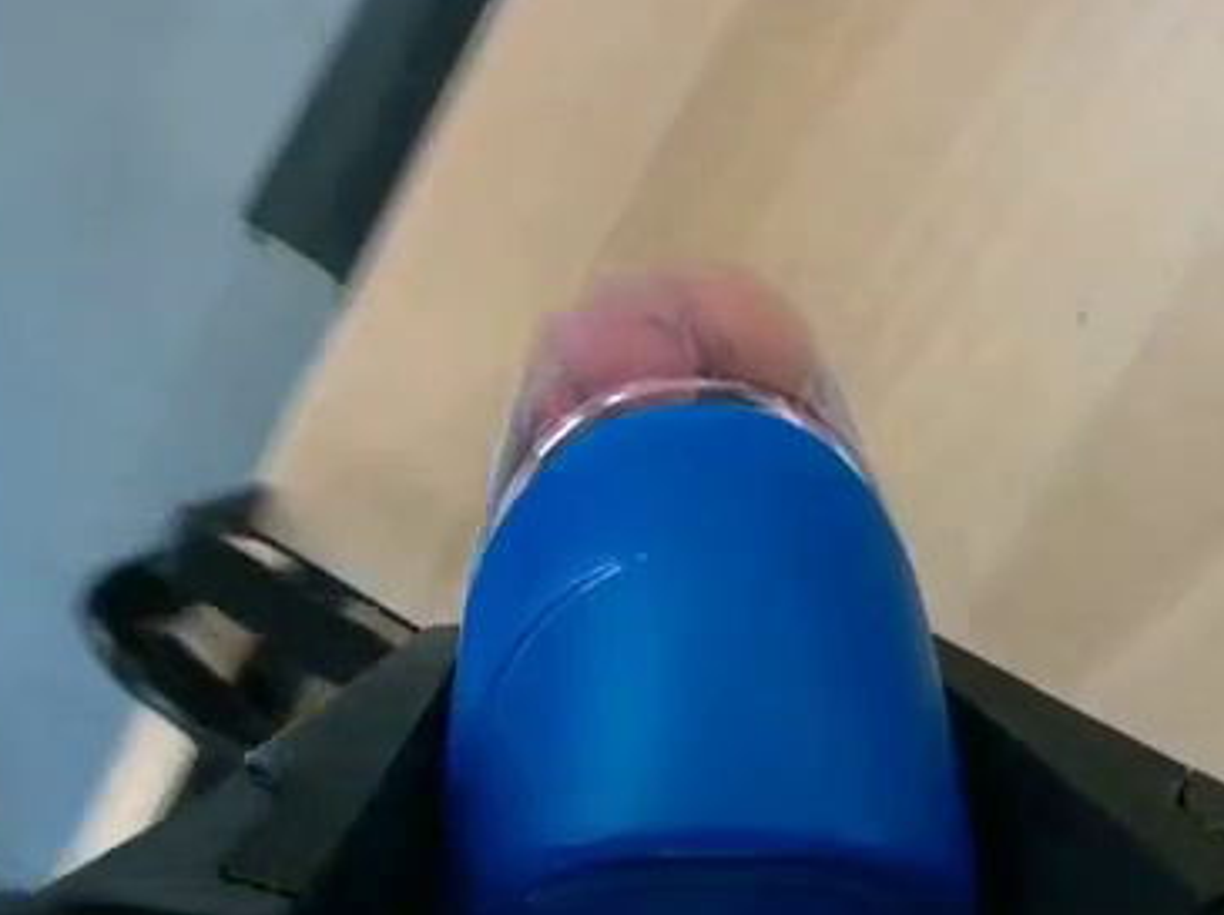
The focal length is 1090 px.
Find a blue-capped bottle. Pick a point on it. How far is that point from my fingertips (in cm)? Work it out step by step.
Where the fingertips would meet: pixel (701, 684), depth ≈ 11.0 cm
Blue-capped bottle: pixel (709, 819), depth ≈ 6.9 cm
Ahead = object depth - fingertip depth = 6.9 - 11.0 = -4.1 cm
Right of the fingertips ≈ -0.3 cm
Down from the fingertips ≈ 0.2 cm
Distance = sqrt(ahead^2 + right^2 + down^2) = sqrt((-4.1)^2 + (-0.3)^2 + 0.2^2) = 4.1 cm
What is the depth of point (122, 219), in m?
1.03
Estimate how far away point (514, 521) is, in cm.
9.1
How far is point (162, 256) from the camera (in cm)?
103.1
